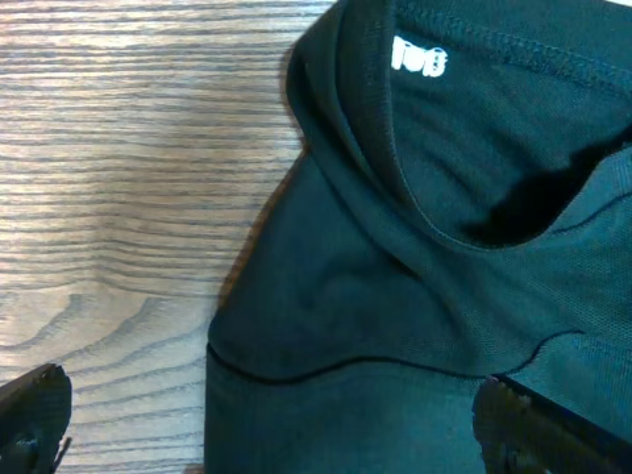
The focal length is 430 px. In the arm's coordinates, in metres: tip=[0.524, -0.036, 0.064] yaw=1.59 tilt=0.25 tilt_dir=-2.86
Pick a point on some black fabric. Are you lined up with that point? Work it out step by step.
Black fabric: at (474, 254)
Spot straight below the gripper: (283, 293)
Gap right in the picture ≈ 0.063 m
Gap up in the picture ≈ 0.019 m
Picture right, in the arm's axes = (cos(yaw), sin(yaw)) = (cos(1.59), sin(1.59)) = (-0.019, 1.000)
Picture up, in the arm's axes = (-sin(yaw), cos(yaw)) = (-1.000, -0.019)
Move = gap right * picture right + gap up * picture up = 0.063 * (-0.019, 1.000) + 0.019 * (-1.000, -0.019) = (-0.020, 0.063) m
New position = tip + move = (0.524, -0.036) + (-0.020, 0.063) = (0.504, 0.027) m
Length of the move = sqrt((-0.020)^2 + 0.063^2) = 0.066 m
Lined up (within 0.02 m)? 0.066 >= 0.02, so no
